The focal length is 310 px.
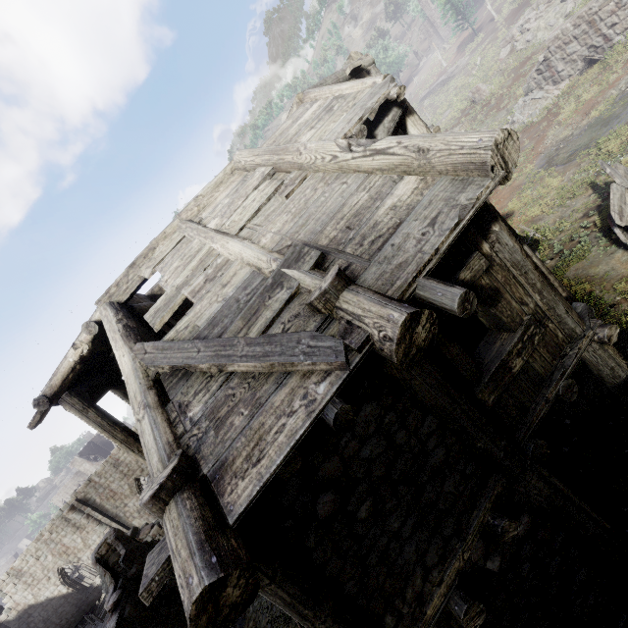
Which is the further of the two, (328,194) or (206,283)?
(206,283)

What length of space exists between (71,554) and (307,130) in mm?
34204

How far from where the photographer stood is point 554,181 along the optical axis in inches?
487

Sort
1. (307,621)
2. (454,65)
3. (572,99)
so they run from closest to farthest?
(307,621) → (572,99) → (454,65)

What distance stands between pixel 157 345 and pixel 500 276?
485 centimetres

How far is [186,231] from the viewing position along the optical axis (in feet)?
22.0

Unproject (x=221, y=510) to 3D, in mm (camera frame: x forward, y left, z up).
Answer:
(2771, 818, -1737)

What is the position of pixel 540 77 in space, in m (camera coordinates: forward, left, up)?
(17.78, -12.81, 13.42)

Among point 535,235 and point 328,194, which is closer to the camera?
point 328,194

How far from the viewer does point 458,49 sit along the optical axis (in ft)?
185

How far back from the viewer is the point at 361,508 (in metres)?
3.42

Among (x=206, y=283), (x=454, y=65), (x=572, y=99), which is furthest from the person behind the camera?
(x=454, y=65)

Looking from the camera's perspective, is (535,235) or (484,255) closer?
(484,255)

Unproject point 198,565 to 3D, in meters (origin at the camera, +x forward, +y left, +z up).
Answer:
(2.34, 0.86, -1.88)

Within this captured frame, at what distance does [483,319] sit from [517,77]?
27.9 metres

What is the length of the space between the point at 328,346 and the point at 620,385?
16.3ft

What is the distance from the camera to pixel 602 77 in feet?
48.1

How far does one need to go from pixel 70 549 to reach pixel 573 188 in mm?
38562

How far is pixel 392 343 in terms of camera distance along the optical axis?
8.79ft

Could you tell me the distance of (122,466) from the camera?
82.0 feet

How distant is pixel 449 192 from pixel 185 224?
219 inches

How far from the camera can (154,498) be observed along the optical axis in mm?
2805

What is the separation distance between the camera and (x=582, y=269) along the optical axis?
28.4 feet
